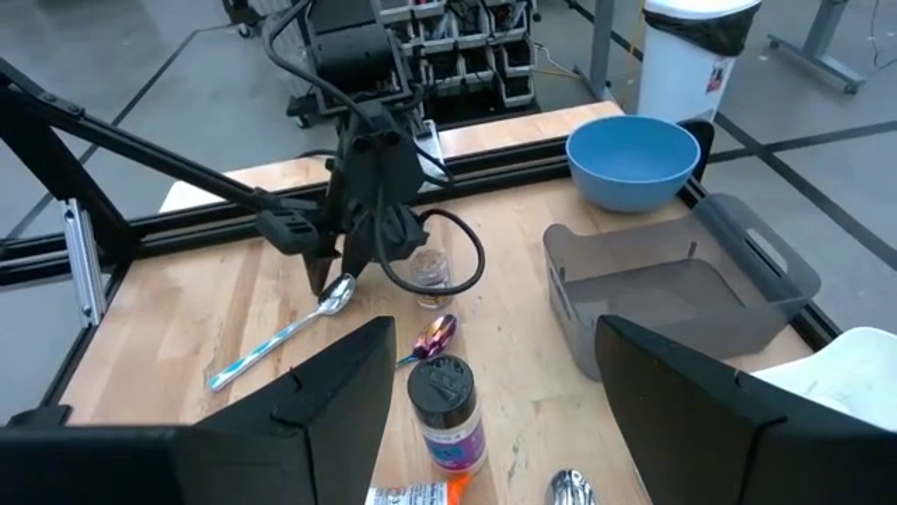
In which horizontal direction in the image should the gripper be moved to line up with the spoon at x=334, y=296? Left
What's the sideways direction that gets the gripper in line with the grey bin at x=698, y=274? Right
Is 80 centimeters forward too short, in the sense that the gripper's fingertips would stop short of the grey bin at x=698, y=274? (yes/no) No
